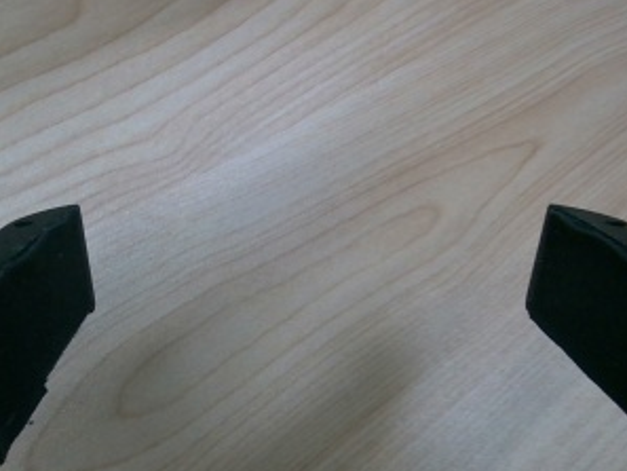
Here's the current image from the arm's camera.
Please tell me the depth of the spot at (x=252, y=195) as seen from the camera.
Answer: Approximately 0.135 meters
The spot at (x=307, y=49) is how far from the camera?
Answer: Approximately 0.162 meters
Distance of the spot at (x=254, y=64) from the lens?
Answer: Approximately 0.155 meters
